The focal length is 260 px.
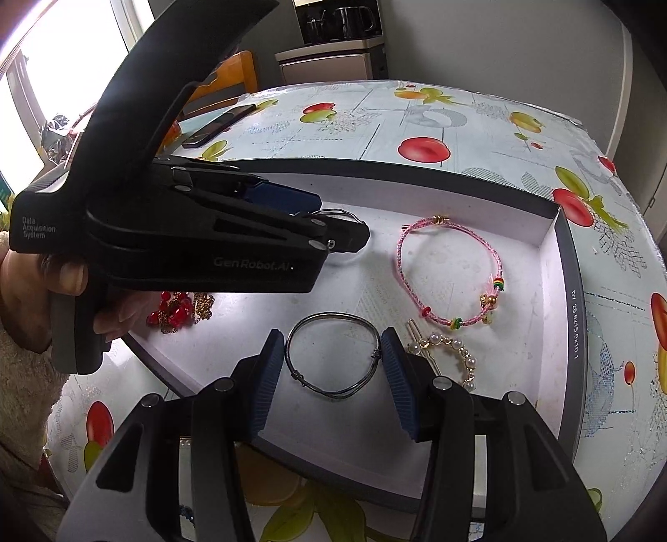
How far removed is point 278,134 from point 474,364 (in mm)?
346

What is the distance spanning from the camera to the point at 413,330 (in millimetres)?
129

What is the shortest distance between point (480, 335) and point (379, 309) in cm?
5.9

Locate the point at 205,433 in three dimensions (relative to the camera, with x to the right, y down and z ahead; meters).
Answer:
(-0.033, 0.043, 0.053)

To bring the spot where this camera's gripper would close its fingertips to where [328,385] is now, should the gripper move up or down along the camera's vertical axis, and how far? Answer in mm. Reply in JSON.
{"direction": "down", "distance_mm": 20}

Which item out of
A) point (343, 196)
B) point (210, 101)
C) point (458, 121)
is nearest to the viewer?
point (343, 196)

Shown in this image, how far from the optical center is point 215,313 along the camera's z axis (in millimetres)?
160

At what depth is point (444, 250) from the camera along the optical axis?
15.3 cm

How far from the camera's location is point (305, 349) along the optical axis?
0.135 m

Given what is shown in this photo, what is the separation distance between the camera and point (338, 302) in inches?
5.80

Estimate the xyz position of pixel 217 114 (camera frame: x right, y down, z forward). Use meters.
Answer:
(-0.275, -0.386, 0.491)

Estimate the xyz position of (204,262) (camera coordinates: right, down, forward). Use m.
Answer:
(-0.037, -0.003, 0.068)

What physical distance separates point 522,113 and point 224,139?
20.12 inches

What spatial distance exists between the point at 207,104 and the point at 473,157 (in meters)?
0.833

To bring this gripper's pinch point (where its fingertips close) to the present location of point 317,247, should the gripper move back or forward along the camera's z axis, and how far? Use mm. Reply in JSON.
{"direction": "back", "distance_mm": 42}

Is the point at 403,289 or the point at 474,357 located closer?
the point at 474,357

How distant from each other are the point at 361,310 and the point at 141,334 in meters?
0.173

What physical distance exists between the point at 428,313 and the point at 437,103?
35.5cm

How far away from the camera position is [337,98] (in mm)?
374

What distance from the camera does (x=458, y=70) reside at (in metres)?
0.803

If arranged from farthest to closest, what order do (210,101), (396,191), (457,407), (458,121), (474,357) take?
(210,101) → (458,121) → (396,191) → (474,357) → (457,407)

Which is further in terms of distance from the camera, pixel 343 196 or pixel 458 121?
pixel 458 121

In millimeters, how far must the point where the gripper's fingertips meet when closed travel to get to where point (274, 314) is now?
43

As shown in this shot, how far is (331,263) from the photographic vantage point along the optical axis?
0.164 meters

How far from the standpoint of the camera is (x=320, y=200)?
188 millimetres

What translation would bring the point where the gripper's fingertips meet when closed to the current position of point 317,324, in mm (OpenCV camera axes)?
(-9, -8, 13)

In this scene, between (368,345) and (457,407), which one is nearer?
(457,407)
